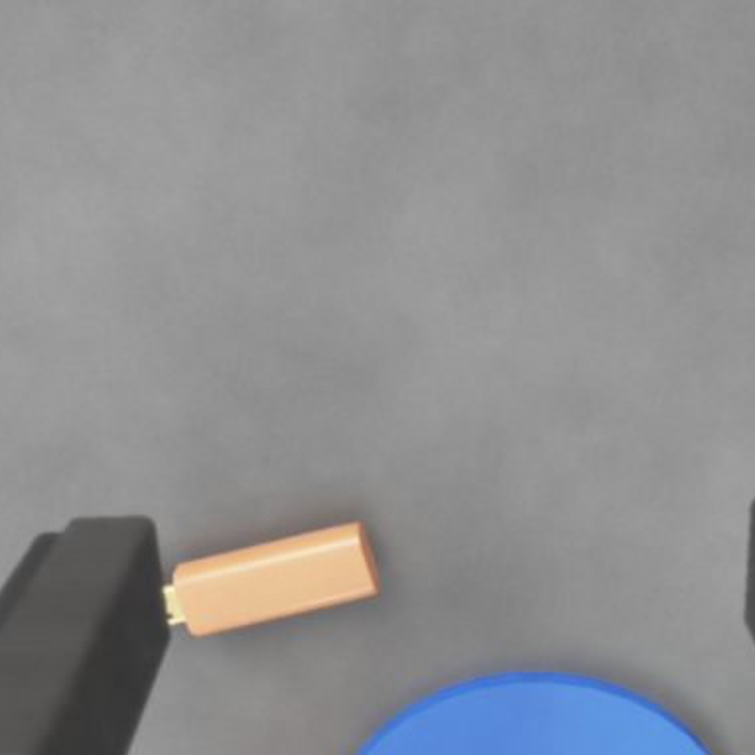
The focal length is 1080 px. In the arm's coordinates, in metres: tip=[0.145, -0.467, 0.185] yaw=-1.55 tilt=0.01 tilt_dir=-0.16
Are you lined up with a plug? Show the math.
Plug: at (273, 580)
Where the gripper would land: (440, 315)
Offset right in the picture ≈ -0.034 m
Offset up in the picture ≈ -0.048 m
Picture right, in the arm's axes = (cos(yaw), sin(yaw)) = (cos(-1.55), sin(-1.55)) = (0.021, -1.000)
Picture up, in the arm's axes = (-sin(yaw), cos(yaw)) = (1.000, 0.021)
Move = offset right × picture right + offset up × picture up = -0.034 × (0.021, -1.000) + (-0.048) × (1.000, 0.021) = (-0.049, 0.033) m
Target = tip + move = (0.145, -0.467) + (-0.049, 0.033) = (0.096, -0.434) m
Length of the move = √((-0.049)² + 0.033²) = 0.059 m
Lined up (within 0.02 m)? 0.059 ≥ 0.02, so no
